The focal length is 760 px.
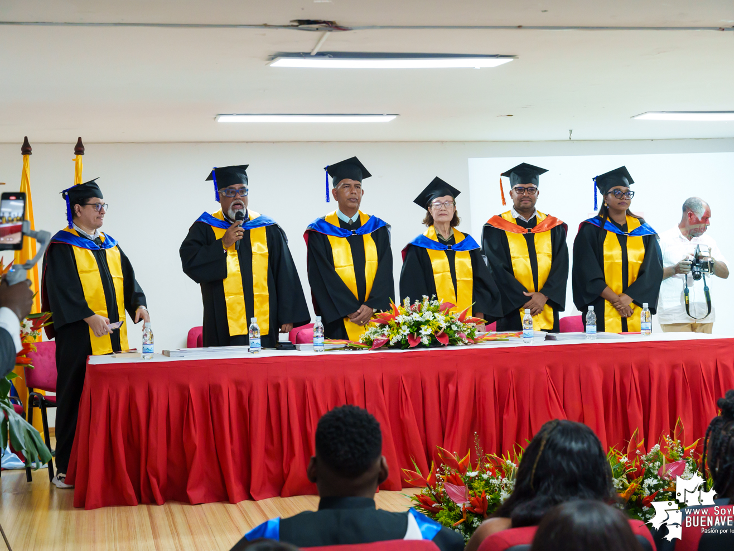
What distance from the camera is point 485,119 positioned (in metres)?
7.02

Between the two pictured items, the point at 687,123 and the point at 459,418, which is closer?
the point at 459,418

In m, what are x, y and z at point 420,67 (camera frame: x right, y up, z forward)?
(0.36, 1.40, 5.13)

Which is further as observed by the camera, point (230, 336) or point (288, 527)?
point (230, 336)

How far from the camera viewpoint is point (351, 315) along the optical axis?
5.22 meters

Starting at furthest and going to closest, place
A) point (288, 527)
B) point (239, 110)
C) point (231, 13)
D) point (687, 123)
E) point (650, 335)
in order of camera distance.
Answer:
point (687, 123), point (239, 110), point (650, 335), point (231, 13), point (288, 527)

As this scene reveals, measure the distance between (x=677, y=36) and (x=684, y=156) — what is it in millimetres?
4362

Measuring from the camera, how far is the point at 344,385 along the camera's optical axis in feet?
14.0

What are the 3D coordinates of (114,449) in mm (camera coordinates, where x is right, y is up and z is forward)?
(-1357, -934, 4054)

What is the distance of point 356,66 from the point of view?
490cm

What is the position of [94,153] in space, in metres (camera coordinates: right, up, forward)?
(-2.62, 1.18, 7.28)

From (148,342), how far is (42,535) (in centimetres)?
112

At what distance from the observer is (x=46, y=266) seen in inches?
195

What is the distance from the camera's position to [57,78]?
495cm

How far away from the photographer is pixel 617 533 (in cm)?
115

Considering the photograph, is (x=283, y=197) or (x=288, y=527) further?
(x=283, y=197)

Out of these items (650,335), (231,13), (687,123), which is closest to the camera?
(231,13)

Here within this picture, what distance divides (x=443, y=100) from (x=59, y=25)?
316 cm

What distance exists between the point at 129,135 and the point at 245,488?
405 cm

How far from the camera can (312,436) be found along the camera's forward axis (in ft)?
13.9

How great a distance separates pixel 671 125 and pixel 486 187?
1.95 metres

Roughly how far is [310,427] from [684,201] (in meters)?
5.79

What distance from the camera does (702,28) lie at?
4388 mm
